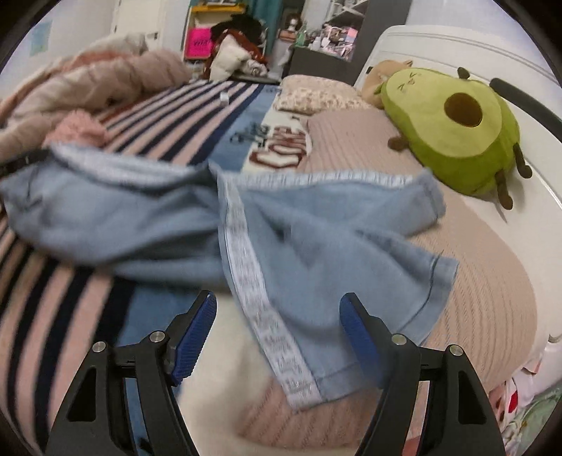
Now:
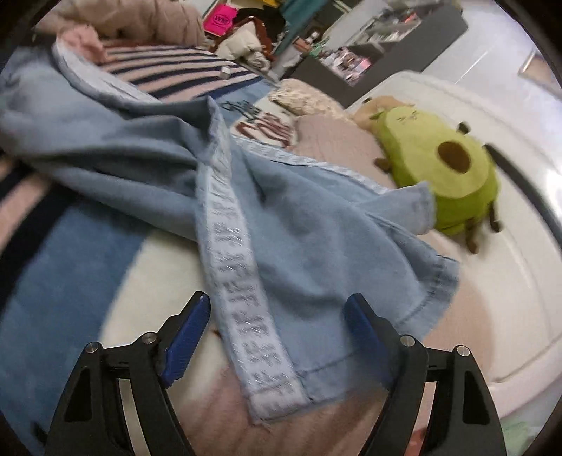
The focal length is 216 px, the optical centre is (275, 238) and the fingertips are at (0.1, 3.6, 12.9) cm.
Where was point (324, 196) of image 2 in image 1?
[321, 228]
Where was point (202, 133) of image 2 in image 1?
[214, 194]
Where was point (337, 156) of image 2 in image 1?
[347, 156]
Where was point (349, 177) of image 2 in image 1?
[358, 181]
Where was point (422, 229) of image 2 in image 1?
[433, 217]
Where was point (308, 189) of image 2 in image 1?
[307, 224]
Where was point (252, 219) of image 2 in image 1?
[266, 262]
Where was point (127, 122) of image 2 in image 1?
[152, 203]
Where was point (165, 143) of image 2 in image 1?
[188, 214]
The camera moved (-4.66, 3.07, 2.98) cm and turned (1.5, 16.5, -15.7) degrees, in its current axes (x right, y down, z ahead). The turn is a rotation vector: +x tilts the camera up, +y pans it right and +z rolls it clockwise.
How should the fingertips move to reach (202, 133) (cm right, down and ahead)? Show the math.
Same point in image 1: (214, 194)
Lens distortion: too large to triangulate
Depth ≈ 17.0 cm
Right of the camera ≈ -6.6 cm
Down from the camera ≈ -9.5 cm
Offset = (right, down, depth) − fingertips = (-6.6, -9.5, 17.0) − (0.1, 3.6, 12.9) = (-6.7, -13.1, 4.1) cm
Is that point where the fingertips would close? no
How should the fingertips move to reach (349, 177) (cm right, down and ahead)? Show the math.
Same point in image 1: (358, 181)
Lens distortion: small
Corrected for the turn = (358, 181) rotated by (-1.5, -16.5, 15.7) degrees = (303, 205)
Parallax in x = 303 − 349 = -46 px
Pixels from centre = 303 − 275 = 28 px
Depth = (focal length × move right − pixels from centre × move ahead) ÷ parallax = (216 × (-4.66) − 28 × 2.98) ÷ (-46) = (-1006.56 − 83.44) ÷ (-46) = -1090 ÷ (-46) = 23.7 cm
Right of the camera ≈ 8.7 cm
Down from the camera ≈ -7.2 cm
Offset = (right, down, depth) − fingertips = (8.7, -7.2, 23.7) − (0.1, 3.6, 12.9) = (8.6, -10.8, 10.8) cm
Is that point where the fingertips would close? no
